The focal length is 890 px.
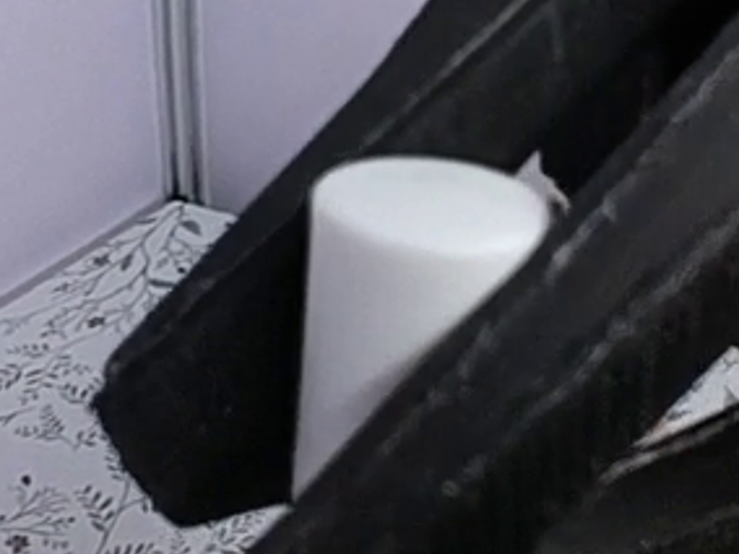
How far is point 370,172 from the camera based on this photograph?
0.196ft

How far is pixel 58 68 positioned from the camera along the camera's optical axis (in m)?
0.683

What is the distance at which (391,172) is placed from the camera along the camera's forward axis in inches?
2.36

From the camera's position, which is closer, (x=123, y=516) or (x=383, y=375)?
(x=383, y=375)

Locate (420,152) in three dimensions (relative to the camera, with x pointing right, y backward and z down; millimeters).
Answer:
(4, -66, -9)

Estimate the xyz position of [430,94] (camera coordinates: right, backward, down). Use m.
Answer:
(0.005, -0.066, -0.014)

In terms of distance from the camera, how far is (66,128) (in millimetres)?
709

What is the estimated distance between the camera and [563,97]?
7.2 centimetres

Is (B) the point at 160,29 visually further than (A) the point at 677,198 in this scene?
Yes

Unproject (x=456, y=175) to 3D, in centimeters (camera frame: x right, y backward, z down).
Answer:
(0.6, -6.0, -0.7)

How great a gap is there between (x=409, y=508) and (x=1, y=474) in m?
0.501

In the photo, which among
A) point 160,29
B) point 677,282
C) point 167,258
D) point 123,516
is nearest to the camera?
point 677,282

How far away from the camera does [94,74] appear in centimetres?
72.6

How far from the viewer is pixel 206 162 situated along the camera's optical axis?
0.858 meters

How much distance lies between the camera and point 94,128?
2.442ft

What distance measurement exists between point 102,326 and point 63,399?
9.1 centimetres

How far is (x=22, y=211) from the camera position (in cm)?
68.6

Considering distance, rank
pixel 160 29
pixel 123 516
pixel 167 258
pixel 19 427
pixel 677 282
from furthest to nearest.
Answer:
1. pixel 160 29
2. pixel 167 258
3. pixel 19 427
4. pixel 123 516
5. pixel 677 282

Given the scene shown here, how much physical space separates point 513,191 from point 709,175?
0.51 inches

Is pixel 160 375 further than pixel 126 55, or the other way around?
pixel 126 55

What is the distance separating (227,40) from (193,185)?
15.6cm

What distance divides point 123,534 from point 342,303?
44.8 cm
